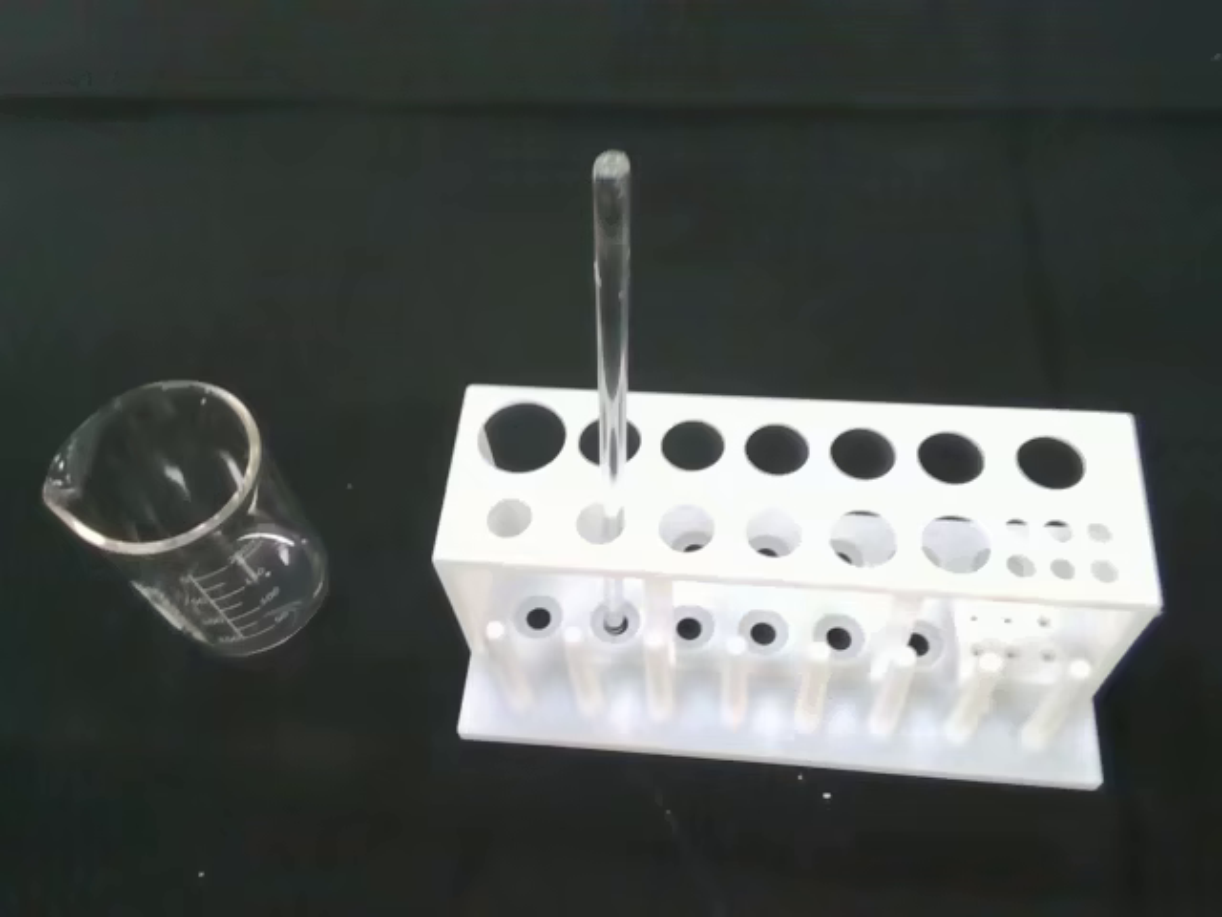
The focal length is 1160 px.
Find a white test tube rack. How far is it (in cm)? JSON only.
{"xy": [863, 635], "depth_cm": 44.4}
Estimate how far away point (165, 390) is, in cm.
41.3
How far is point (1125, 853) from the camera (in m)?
0.402
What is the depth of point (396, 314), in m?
0.549
